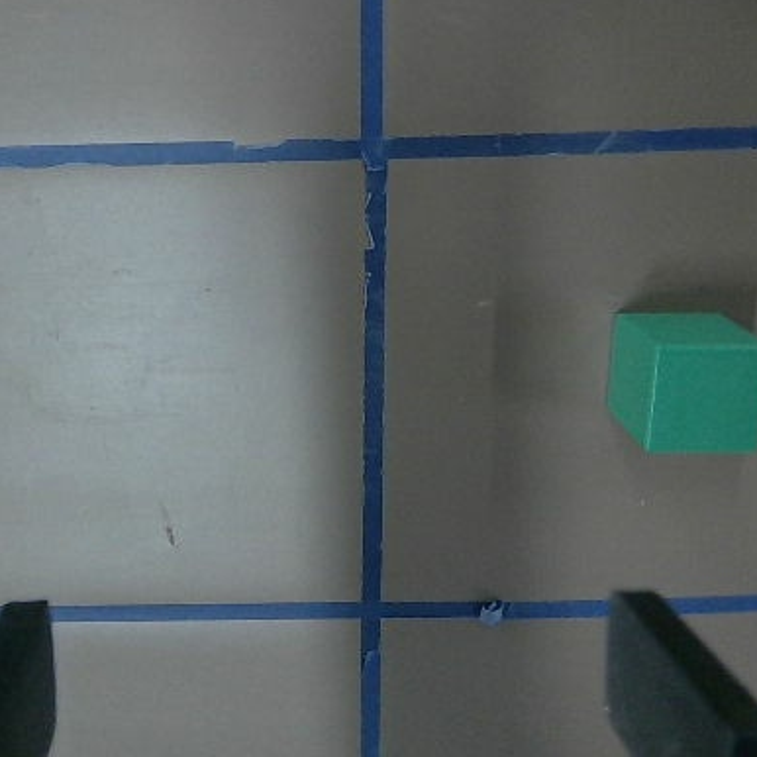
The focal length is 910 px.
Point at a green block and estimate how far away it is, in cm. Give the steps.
Position in the image: (689, 373)
Opposite edges: (690, 314), (690, 452)
Size in the image = 452 - 314 = 138 px
Real size ≈ 6.3 cm
Depth = focal length · real size / size in the image = 910 · 6.3 / 138 = 41.5 cm
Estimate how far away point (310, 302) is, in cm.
43.1
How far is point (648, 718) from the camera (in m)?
0.130
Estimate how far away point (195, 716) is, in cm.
49.3
